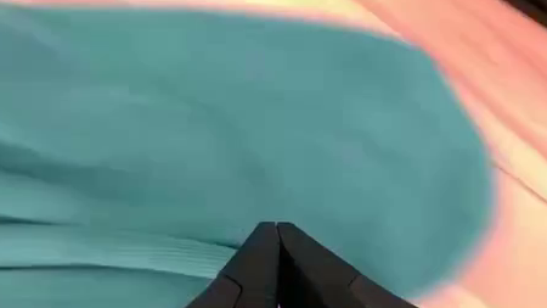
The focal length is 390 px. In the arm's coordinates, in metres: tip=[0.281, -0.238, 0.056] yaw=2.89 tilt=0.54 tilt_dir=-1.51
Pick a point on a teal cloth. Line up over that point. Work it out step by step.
Teal cloth: at (88, 136)
Where the gripper would land: (295, 239)
Offset right in the image ~ -0.093 m
Offset up in the image ~ 0.046 m
Image right, in the arm's axes = (cos(yaw), sin(yaw)) = (cos(2.89), sin(2.89)) = (-0.969, 0.249)
Image up, in the arm's axes = (-sin(yaw), cos(yaw)) = (-0.249, -0.969)
Move = offset right * image right + offset up * image up = -0.093 * (-0.969, 0.249) + 0.046 * (-0.249, -0.969) = (0.079, -0.068) m
Goal = tip + move = (0.281, -0.238) + (0.079, -0.068) = (0.360, -0.306) m
Distance to move = sqrt(0.079**2 + (-0.068)**2) = 0.104 m
Lined up before the move (within 0.02 m)? 0.104 >= 0.02, so no
